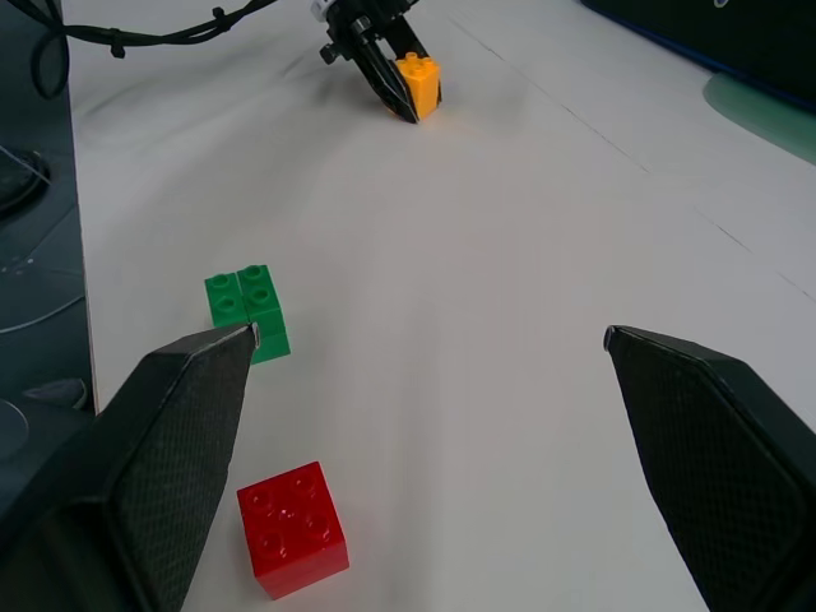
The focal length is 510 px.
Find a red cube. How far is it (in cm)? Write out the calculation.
Pixel: (296, 541)
Edge pixels: (249, 546), (337, 516)
Size in the image = √((337 - 249)² + (546 - 516)²) = 93 px
Physical size ≈ 3.0 cm
Depth = focal length · physical size / size in the image = 510 · 3.0 / 93 = 16.5 cm
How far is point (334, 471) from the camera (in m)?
0.219
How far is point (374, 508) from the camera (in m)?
0.209
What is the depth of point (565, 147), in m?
0.398
